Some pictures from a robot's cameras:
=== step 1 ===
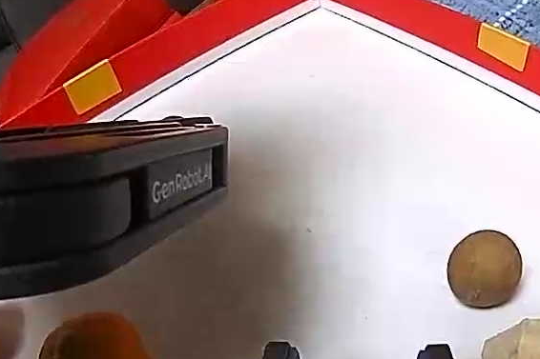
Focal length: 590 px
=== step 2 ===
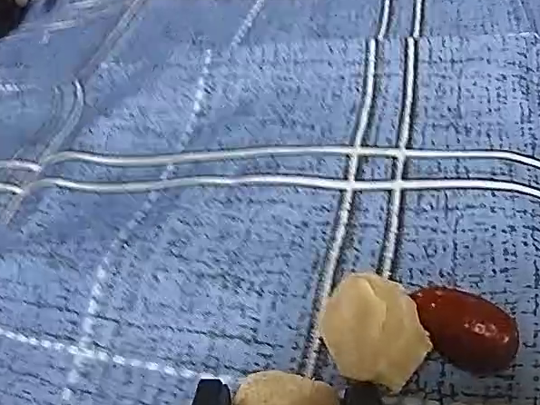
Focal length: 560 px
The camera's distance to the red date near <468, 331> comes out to 123 mm.
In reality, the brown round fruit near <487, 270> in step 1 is 22 mm wide.
